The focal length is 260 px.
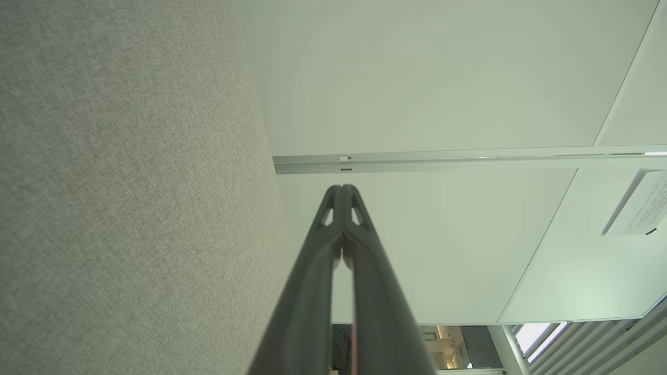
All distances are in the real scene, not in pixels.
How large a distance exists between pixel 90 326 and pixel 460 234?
940 mm

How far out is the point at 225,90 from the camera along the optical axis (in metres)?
0.28

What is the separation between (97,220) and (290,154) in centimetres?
66.4

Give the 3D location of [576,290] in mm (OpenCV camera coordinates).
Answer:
(986, 449, 982)

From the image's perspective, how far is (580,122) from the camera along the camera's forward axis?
0.64m

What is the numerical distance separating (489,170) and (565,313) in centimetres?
91.3

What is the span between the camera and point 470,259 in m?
0.93

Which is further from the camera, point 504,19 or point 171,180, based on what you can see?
point 504,19

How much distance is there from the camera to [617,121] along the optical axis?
622mm

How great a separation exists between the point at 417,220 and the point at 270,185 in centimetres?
59.0

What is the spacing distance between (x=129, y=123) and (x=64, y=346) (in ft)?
0.43

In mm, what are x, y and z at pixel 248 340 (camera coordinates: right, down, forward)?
(-109, 205, 319)

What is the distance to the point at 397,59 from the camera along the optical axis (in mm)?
615

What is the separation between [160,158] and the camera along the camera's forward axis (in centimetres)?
18.8

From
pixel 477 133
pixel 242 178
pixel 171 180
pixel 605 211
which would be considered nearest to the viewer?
pixel 171 180

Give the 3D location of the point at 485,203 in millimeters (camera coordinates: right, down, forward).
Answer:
(481, 76, 795)

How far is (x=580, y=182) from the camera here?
0.73 metres

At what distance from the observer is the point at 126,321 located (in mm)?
157

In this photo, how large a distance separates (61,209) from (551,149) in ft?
3.06

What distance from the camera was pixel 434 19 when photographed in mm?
556

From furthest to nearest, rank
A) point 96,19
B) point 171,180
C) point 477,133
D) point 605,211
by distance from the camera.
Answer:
point 605,211 → point 477,133 → point 171,180 → point 96,19

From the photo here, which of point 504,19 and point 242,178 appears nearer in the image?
point 242,178

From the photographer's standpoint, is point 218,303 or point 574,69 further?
point 574,69
